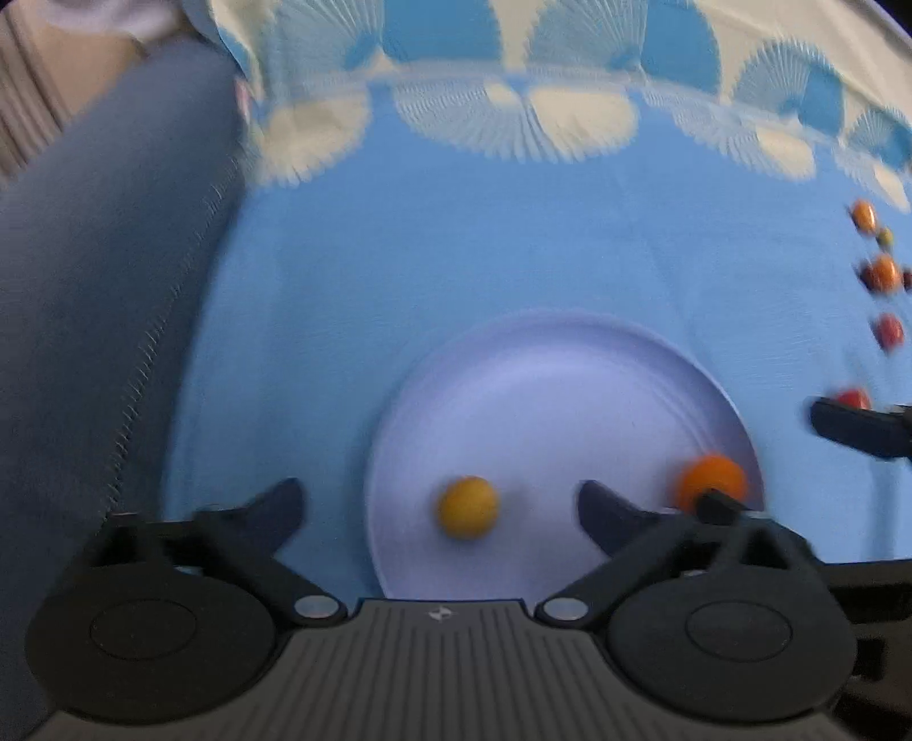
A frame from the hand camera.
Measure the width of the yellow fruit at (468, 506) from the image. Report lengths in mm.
29
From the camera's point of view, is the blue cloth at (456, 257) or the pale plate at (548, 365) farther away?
blue cloth
